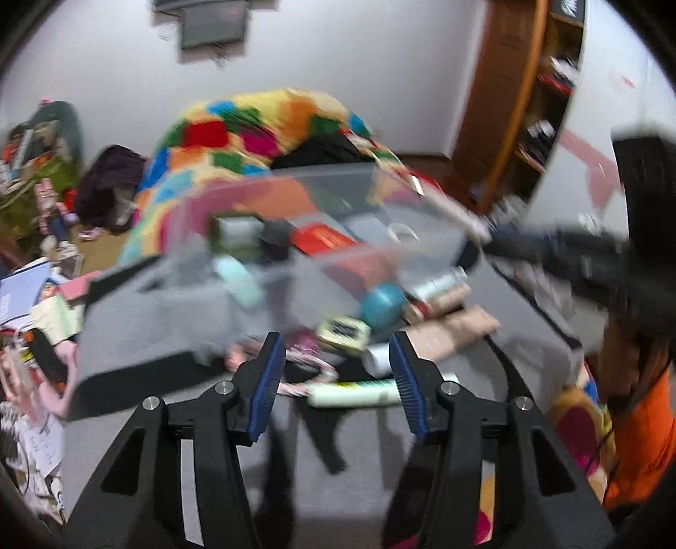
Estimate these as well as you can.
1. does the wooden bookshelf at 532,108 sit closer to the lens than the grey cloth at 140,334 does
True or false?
False
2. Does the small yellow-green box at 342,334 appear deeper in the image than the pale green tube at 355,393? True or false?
True
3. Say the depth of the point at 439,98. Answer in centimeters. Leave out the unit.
179.0
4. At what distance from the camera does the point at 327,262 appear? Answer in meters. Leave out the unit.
0.160
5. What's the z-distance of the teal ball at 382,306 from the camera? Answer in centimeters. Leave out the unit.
19.0
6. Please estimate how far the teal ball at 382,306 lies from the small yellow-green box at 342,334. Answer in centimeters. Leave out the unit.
3.6
